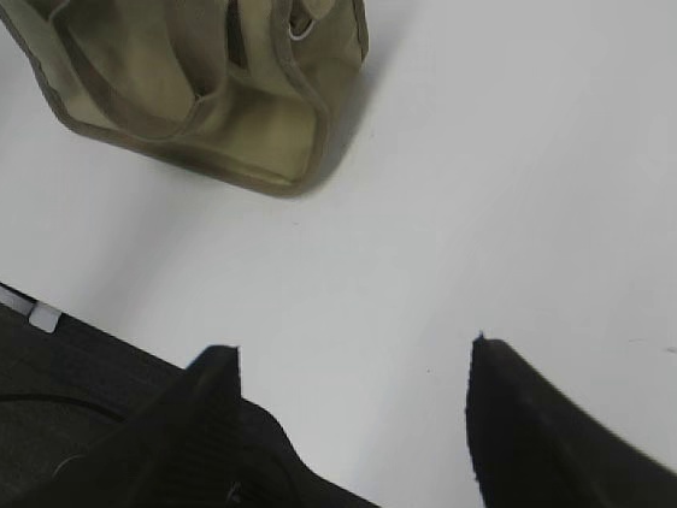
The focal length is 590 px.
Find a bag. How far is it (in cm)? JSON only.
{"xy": [204, 84], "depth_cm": 40.1}
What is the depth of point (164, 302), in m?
0.457
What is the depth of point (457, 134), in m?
0.494
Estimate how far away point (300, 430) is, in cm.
42.6
